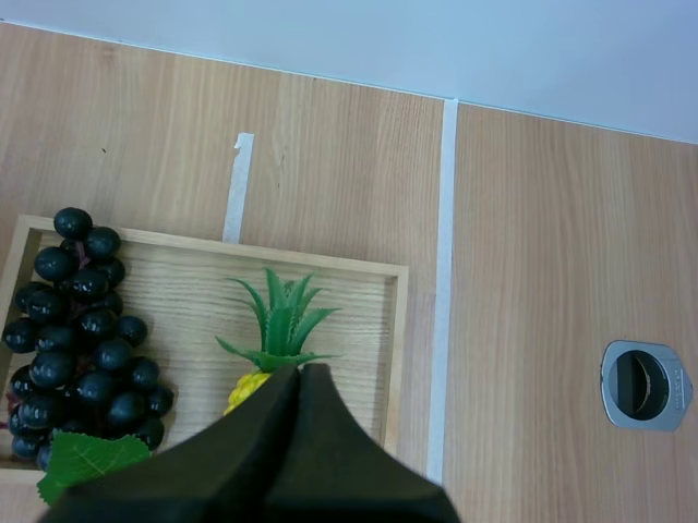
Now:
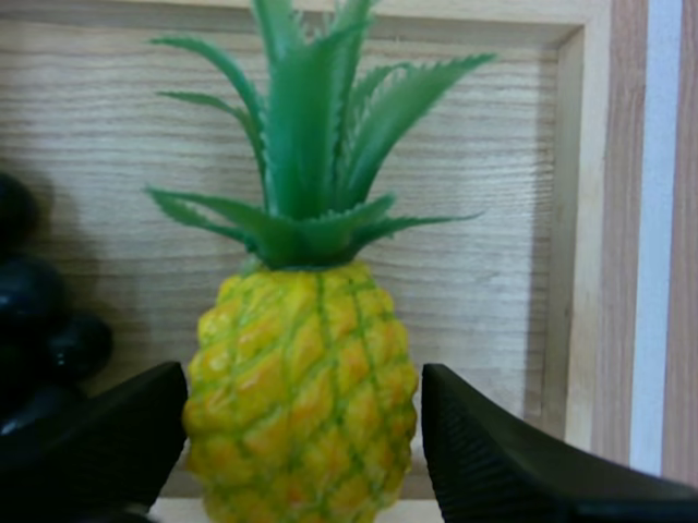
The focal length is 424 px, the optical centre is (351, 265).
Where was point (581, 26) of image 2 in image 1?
[397, 276]
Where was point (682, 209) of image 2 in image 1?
[452, 353]
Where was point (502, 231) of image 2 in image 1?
[363, 359]
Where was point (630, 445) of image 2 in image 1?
[426, 473]
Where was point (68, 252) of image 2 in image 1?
[155, 354]
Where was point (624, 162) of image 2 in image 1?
[425, 329]
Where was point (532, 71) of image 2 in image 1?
[381, 287]
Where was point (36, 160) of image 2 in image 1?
[148, 310]
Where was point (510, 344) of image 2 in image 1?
[365, 414]
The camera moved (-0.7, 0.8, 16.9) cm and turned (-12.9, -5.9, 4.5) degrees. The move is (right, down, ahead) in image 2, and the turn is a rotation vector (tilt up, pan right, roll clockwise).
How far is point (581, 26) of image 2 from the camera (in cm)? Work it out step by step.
Match in image 1: (397, 276)
Lens distortion: small
Without the rotation = (397, 276) rotated by (12.9, 5.9, -4.5) degrees = (440, 173)
Shift in y = 173 − 26 = 147 px
Pixels from centre = 173 − 265 = -92 px
Depth = (focal length × move down − pixels from centre × move ahead) / shift = (424 × 0.8 − (-92) × 16.9) / 147 = (339.2 − (-1554.8)) / 147 = 1894 / 147 = 12.9 cm
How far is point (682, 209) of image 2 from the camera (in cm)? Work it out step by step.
Match in image 1: (452, 353)
Lens distortion: small
Without the rotation = (452, 353) rotated by (12.9, 5.9, -4.5) degrees = (500, 248)
Shift in x = 500 − 682 = -182 px
Pixels from centre = 500 − 351 = 149 px
Depth = (focal length × move right − pixels from centre × move ahead) / shift = (424 × (-0.7) − 149 × 16.9) / (-182) = (-296.8 − 2518.1) / (-182) = -2814.9 / (-182) = 15.5 cm
